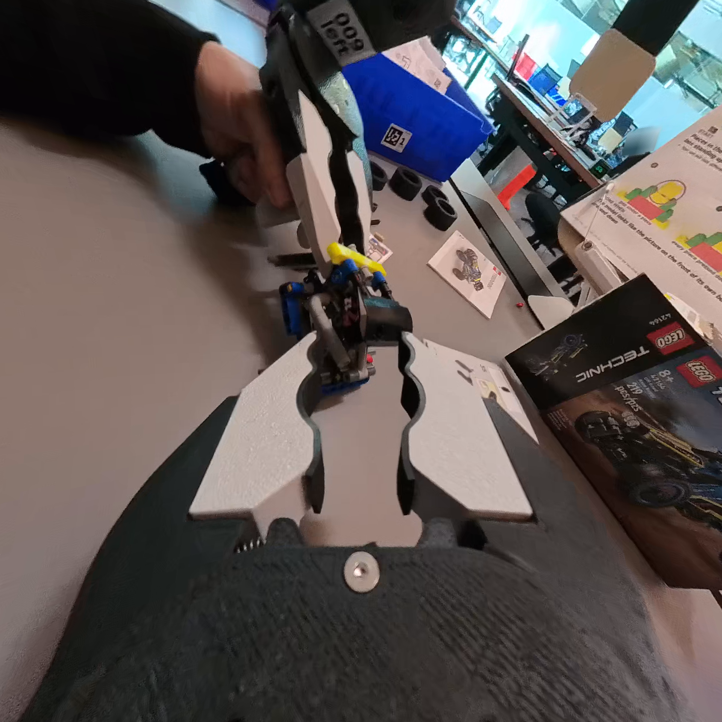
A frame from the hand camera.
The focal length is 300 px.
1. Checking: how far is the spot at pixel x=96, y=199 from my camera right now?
It's roughly 19.9 cm from the lens.
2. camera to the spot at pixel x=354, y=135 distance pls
The spot at pixel x=354, y=135 sits about 21.2 cm away.
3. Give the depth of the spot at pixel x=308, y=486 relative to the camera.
Roughly 7.1 cm.
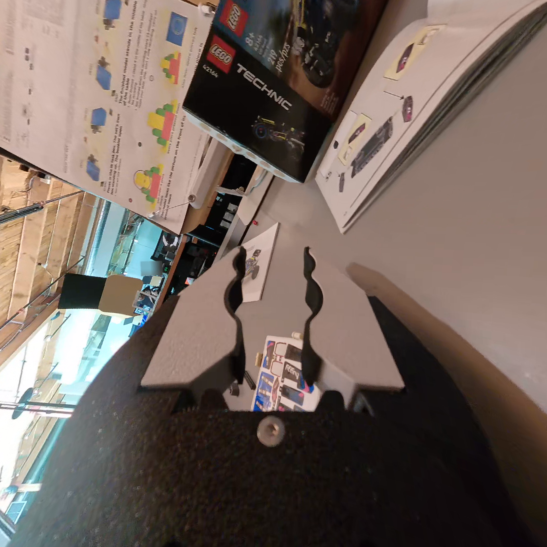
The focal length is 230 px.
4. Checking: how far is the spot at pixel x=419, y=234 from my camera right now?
It's roughly 11.9 cm from the lens.
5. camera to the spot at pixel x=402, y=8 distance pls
The spot at pixel x=402, y=8 sits about 21.1 cm away.
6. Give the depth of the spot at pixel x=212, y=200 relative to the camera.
Roughly 149.4 cm.
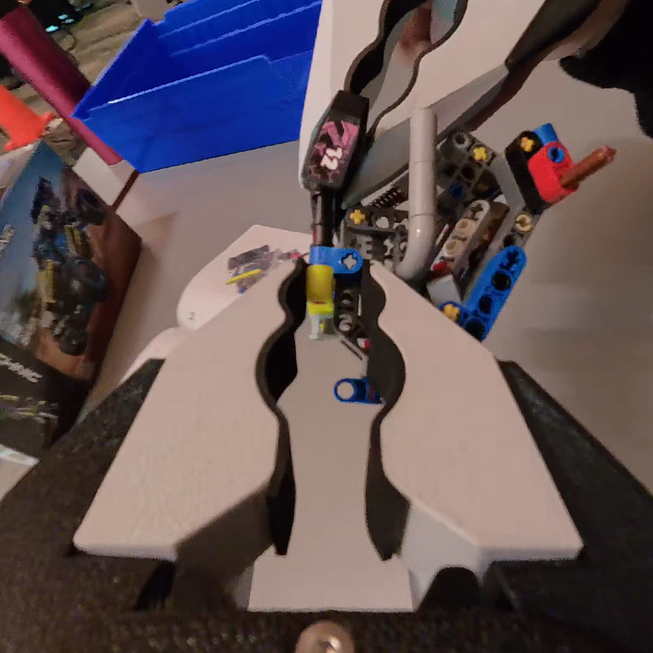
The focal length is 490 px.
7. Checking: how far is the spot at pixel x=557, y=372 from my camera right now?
It's roughly 28.3 cm from the lens.
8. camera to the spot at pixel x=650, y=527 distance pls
The spot at pixel x=650, y=527 sits about 6.7 cm away.
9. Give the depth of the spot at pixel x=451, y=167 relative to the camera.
Roughly 15.8 cm.
